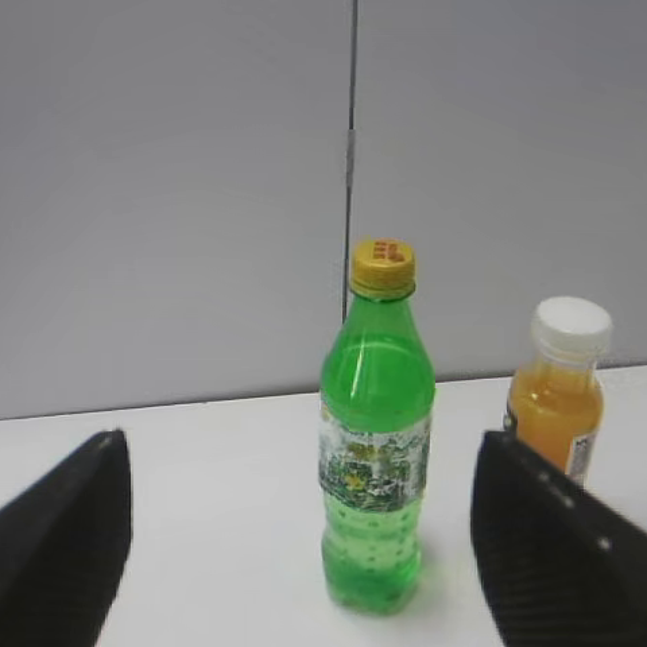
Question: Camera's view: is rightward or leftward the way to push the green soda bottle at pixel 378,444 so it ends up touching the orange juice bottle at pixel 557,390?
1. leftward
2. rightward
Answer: 2

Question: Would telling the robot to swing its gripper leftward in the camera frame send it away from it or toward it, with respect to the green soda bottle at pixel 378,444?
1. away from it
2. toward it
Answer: 1

